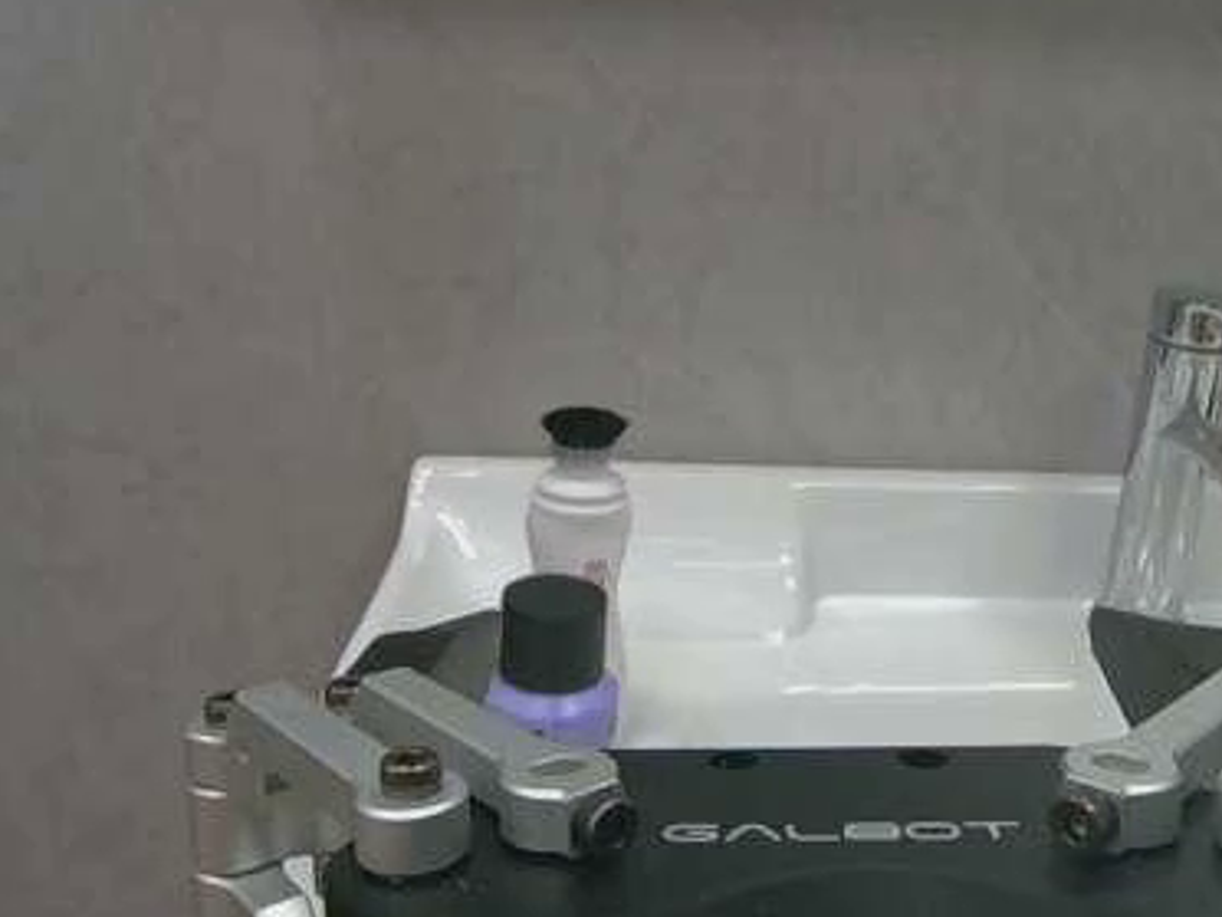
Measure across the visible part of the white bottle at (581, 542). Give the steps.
Actual size ≈ 3.8 cm
Edges: (530, 542), (625, 542)
Size in pixels = 625 - 530 = 95 px
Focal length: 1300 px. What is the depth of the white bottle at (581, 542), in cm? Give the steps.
Depth = focal length * actual size / size in pixels = 1300 * 3.8 / 95 = 52.0 cm
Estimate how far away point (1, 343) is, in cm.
66.9
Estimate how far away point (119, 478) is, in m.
0.692
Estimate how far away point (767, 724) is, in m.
0.610
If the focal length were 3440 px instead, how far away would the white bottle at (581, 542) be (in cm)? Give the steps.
Depth = focal length * actual size / size in pixels = 3440 * 3.8 / 95 = 137.6 cm
